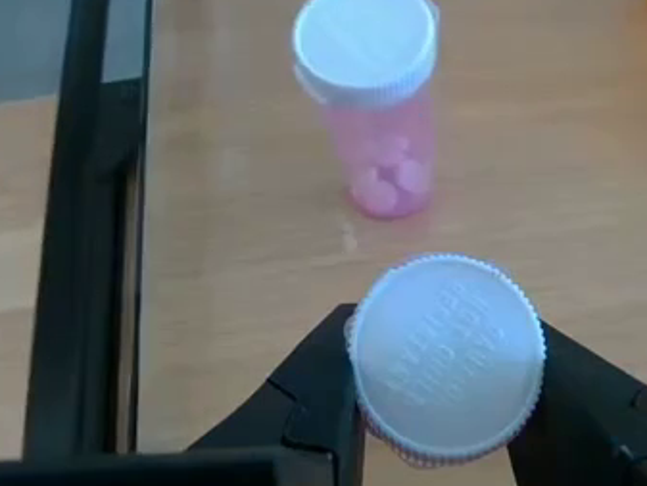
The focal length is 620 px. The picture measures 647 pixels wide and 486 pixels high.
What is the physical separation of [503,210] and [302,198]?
5.6 centimetres

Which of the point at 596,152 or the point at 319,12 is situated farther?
the point at 596,152

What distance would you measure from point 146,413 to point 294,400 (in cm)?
10.4

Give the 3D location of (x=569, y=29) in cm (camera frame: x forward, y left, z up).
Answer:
(18.4, -7.6, 6.6)

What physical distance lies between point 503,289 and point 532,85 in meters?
0.111

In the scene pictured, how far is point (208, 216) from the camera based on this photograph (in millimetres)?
182

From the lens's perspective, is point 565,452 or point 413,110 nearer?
point 565,452

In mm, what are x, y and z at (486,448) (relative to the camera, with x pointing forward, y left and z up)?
(82, -22, -27)

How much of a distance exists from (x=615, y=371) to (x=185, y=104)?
0.158 m

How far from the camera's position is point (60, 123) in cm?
16.0

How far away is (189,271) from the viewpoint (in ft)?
0.577

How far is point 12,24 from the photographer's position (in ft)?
5.553

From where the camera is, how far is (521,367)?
8.2 cm

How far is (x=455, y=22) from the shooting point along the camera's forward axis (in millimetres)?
192

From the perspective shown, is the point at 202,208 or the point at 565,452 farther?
the point at 202,208

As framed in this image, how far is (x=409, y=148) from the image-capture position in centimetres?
14.0

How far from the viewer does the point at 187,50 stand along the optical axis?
20.7 centimetres

